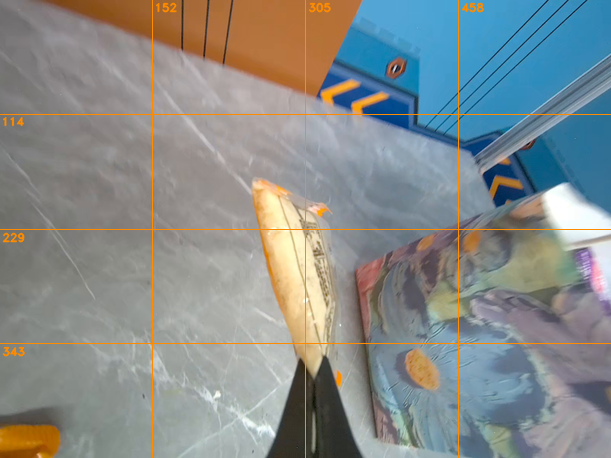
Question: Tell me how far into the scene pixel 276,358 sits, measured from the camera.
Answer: ~12.5 inches

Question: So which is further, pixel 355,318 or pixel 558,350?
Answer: pixel 355,318

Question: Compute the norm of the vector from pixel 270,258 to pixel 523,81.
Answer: ~31.7 inches

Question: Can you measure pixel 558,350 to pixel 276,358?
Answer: ~10.4 inches

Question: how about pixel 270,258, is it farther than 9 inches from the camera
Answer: no

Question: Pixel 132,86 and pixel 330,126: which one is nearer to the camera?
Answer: pixel 132,86

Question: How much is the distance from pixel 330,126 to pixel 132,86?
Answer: ~13.7 inches

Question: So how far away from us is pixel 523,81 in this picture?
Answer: ~23.2 inches

